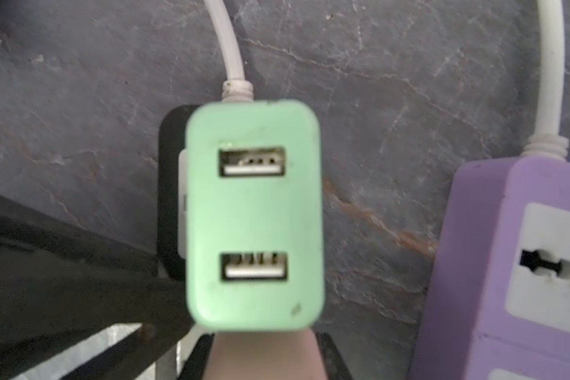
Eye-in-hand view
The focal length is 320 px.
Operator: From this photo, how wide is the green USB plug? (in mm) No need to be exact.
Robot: Approximately 25mm
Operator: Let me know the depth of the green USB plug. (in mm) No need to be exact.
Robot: Approximately 59mm
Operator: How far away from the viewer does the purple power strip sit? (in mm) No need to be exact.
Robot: Approximately 100mm
